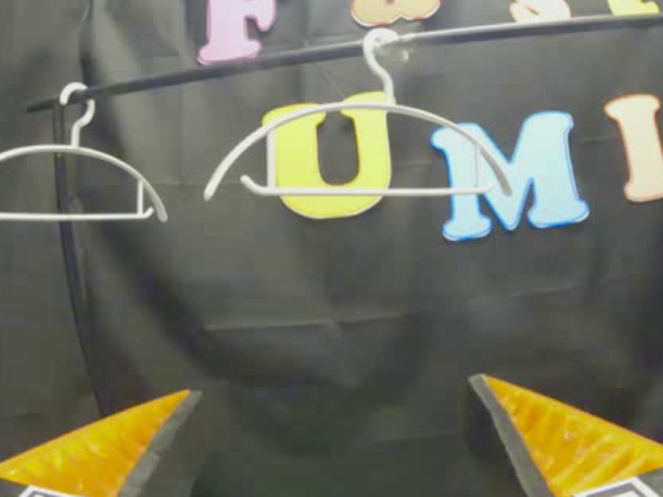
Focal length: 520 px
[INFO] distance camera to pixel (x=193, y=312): 120.5 centimeters.
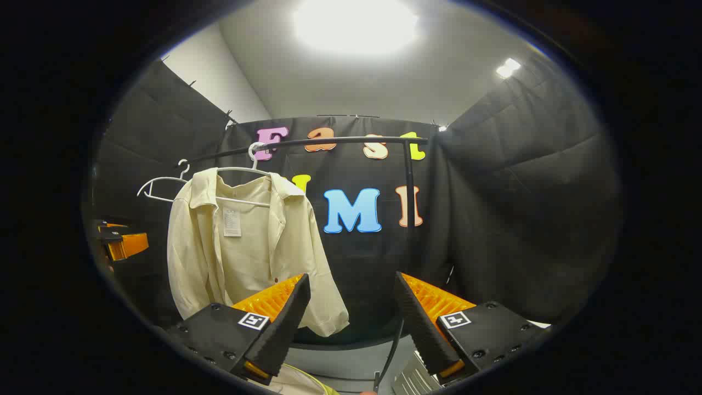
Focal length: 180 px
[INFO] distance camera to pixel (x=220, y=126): 103.5 centimeters.
